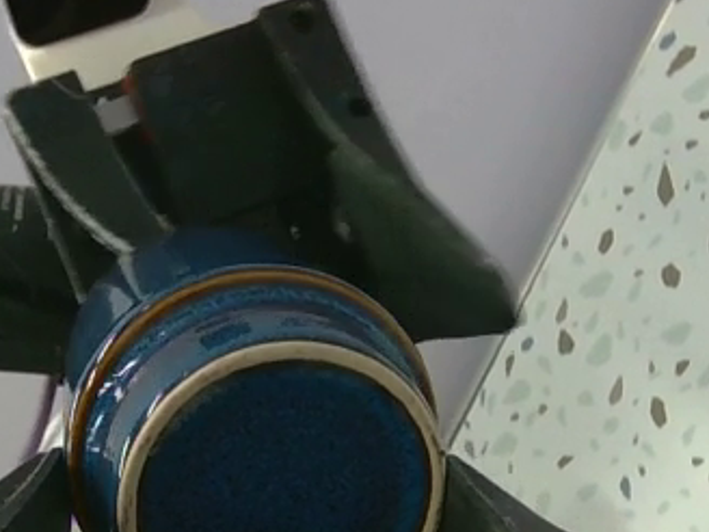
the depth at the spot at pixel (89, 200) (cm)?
About 20.1 cm.
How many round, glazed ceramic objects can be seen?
There is one round, glazed ceramic object.
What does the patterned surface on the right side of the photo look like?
Pale terrazzo with brown and green flecks
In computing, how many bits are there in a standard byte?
A standard byte has eight bits.
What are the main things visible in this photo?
A round glazed ceramic piece, dark gripper-like parts, a speckled surface
